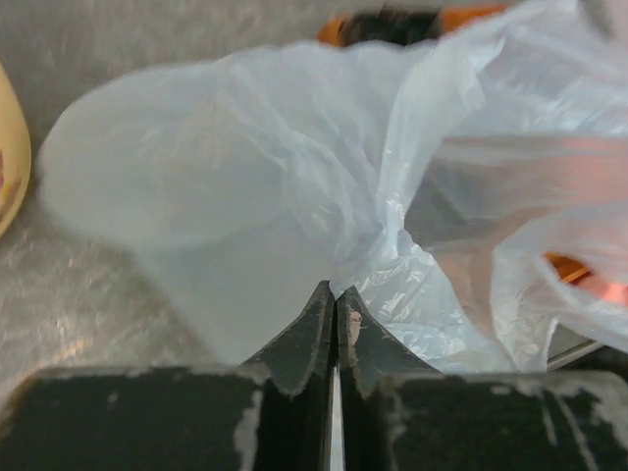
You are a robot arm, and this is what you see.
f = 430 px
What's the distance to the spot at (x=91, y=162) from the camera position?
The depth is 14.0 inches.
Work out how far the spot at (x=623, y=415) is from the camera's viewpoint.
Looks like 1.2 inches.
Depth to the spot at (x=103, y=311), please.
Approximately 14.0 inches.
Camera distance of the spot at (x=224, y=255)?
Depth: 14.4 inches.
What distance separates the spot at (x=193, y=379) from the camera?
It's 1.3 inches away.
Let me check the distance from the spot at (x=623, y=415) to the spot at (x=72, y=32).
About 18.1 inches.
Give the depth of the spot at (x=97, y=345) relative to the camera.
13.8 inches, roughly.
